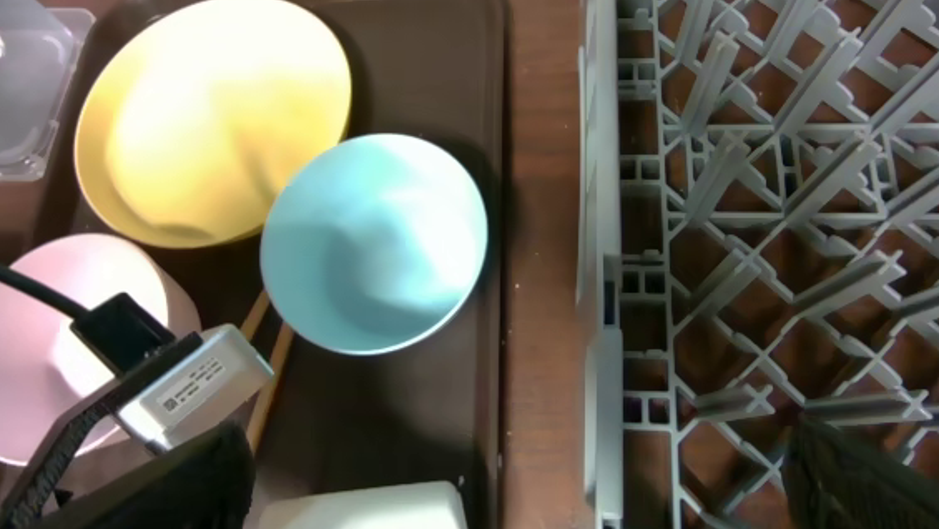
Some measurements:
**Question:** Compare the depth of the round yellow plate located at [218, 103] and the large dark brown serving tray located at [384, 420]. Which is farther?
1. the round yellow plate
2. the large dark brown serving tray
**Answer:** 1.

